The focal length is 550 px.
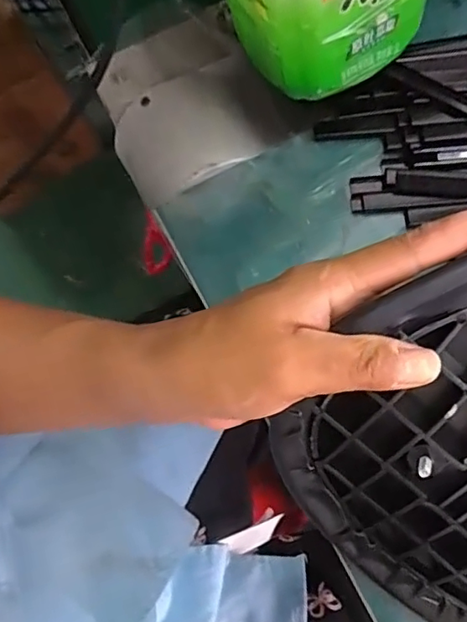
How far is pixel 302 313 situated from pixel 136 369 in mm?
71

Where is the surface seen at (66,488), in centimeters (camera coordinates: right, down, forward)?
(-11.1, 12.6, 40.8)

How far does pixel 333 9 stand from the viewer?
0.261m

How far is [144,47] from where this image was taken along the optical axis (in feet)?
1.266

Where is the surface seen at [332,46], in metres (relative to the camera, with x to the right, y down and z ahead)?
(0.053, -0.134, 0.280)

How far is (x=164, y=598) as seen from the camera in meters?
0.409

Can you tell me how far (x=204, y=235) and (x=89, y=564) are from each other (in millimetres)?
233

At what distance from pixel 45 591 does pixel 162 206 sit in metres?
0.248

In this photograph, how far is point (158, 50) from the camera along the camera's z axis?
38.5 centimetres

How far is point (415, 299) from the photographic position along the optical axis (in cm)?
19.9

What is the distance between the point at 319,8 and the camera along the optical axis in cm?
25.7

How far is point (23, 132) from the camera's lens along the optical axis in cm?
105.3

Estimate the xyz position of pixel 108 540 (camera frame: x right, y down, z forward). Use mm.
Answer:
(-82, 162, 403)

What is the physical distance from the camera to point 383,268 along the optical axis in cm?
20.1

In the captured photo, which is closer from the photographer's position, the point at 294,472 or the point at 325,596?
the point at 294,472

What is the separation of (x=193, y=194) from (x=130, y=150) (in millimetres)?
58

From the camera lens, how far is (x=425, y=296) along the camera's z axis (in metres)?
0.199

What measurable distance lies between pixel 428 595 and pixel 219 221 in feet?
0.772

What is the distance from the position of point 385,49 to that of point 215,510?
37.9cm
